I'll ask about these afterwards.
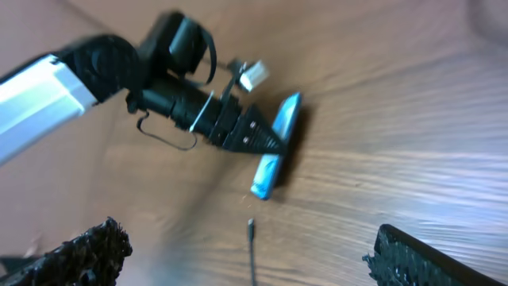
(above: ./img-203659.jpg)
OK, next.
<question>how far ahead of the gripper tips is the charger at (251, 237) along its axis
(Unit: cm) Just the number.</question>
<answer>22.9</answer>
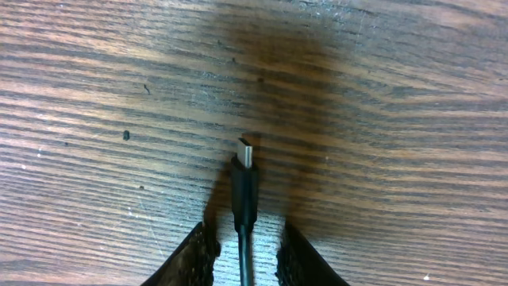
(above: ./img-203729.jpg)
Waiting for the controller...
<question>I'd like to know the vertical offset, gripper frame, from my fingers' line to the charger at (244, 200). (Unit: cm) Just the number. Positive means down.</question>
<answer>-1.4</answer>
